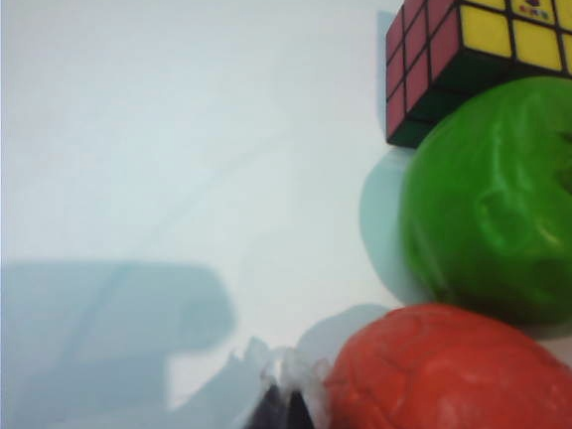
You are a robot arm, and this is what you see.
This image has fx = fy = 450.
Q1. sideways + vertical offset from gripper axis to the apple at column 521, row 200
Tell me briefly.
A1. Roughly 5.7 cm to the right and 3.0 cm up.

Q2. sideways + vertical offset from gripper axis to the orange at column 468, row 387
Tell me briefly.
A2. Roughly 3.7 cm to the right and 0.8 cm up.

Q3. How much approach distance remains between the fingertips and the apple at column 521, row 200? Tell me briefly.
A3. 3.7 cm ahead.

